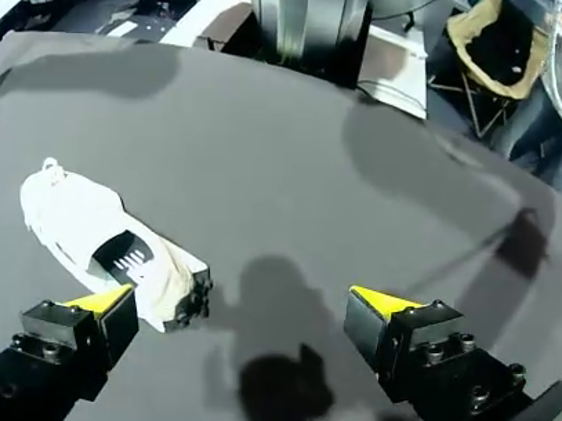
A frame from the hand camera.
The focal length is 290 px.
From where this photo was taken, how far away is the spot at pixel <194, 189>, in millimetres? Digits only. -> 353
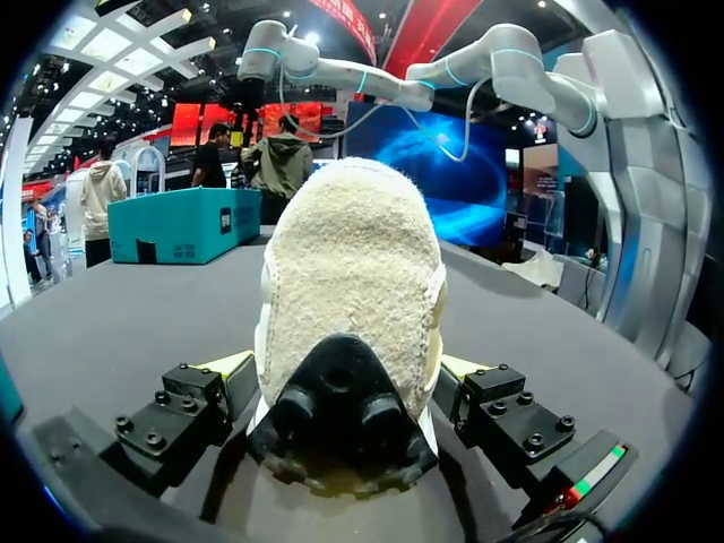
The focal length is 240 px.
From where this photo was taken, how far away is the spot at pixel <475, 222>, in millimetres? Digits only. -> 2481
